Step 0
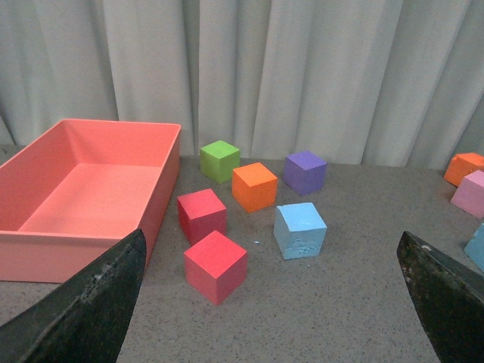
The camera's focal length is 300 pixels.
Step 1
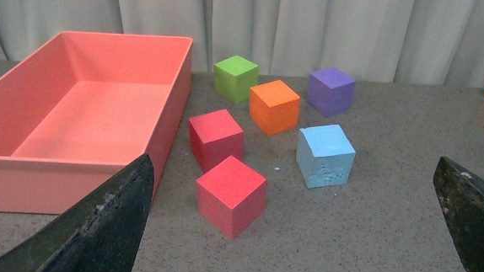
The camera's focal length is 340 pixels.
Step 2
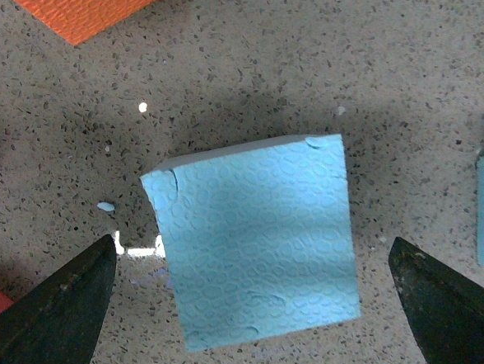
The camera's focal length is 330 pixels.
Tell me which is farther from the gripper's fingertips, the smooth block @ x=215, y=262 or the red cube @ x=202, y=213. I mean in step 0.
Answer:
red cube
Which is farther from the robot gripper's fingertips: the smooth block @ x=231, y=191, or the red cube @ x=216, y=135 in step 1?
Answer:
red cube
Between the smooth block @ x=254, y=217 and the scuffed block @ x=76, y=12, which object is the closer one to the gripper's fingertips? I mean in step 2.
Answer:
smooth block
